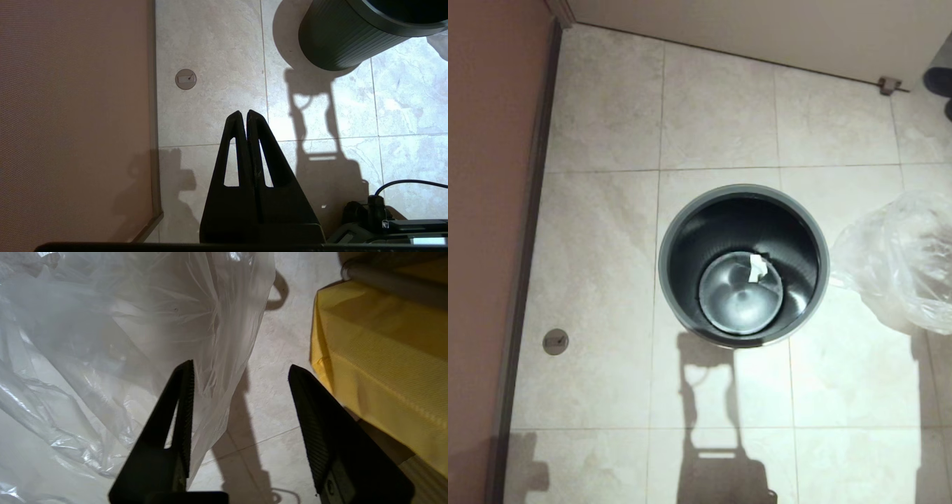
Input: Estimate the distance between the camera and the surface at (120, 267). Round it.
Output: Around 20 centimeters.
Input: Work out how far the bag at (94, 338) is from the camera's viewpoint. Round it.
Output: Around 23 centimeters.
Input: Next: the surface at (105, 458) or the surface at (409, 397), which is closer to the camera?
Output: The surface at (409, 397).
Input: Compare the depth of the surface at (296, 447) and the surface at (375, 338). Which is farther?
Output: The surface at (296, 447).
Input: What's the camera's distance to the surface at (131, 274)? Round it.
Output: Around 21 centimeters.
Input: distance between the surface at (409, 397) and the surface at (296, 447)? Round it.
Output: Around 30 centimeters.
